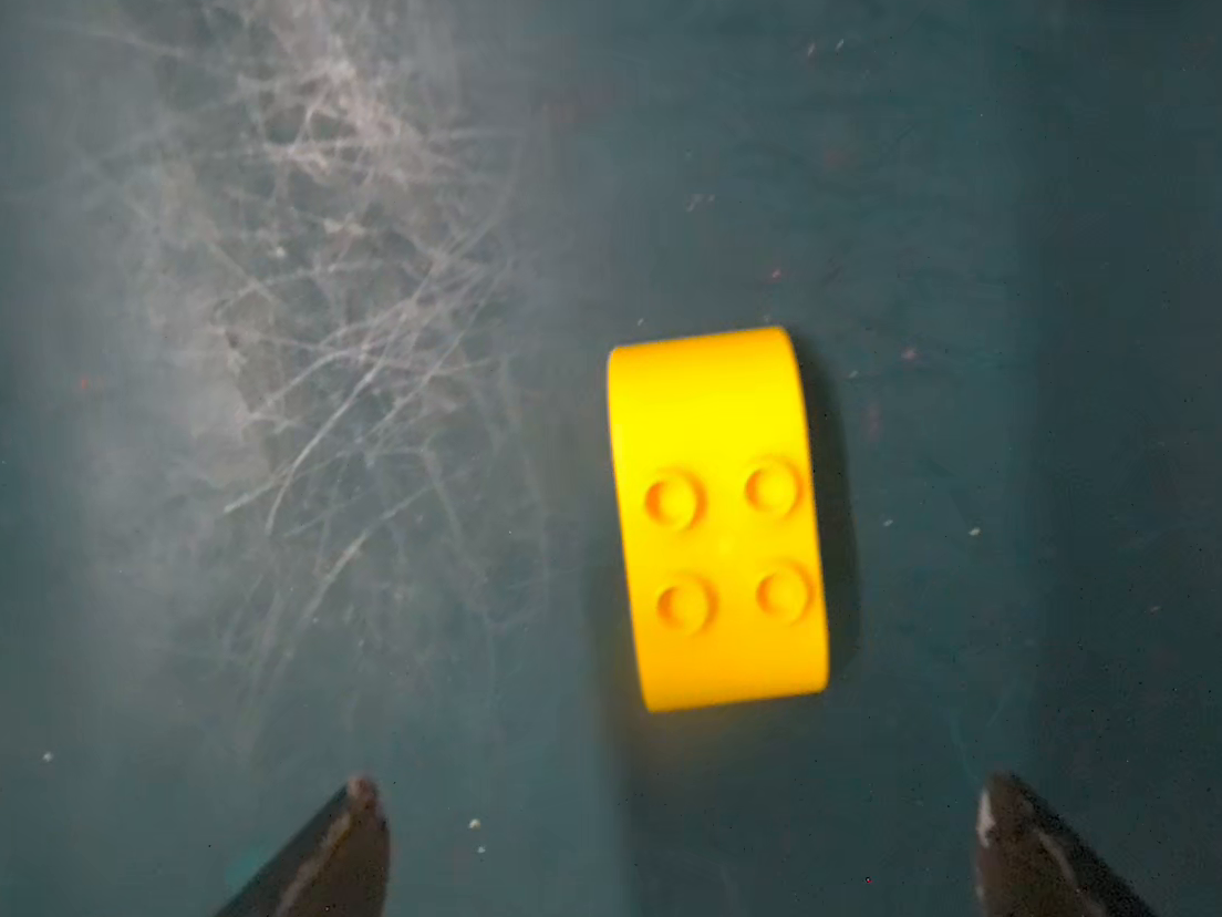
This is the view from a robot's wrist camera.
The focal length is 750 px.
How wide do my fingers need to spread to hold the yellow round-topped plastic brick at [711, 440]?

0.033 metres

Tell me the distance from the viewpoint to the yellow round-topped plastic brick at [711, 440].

0.125 metres

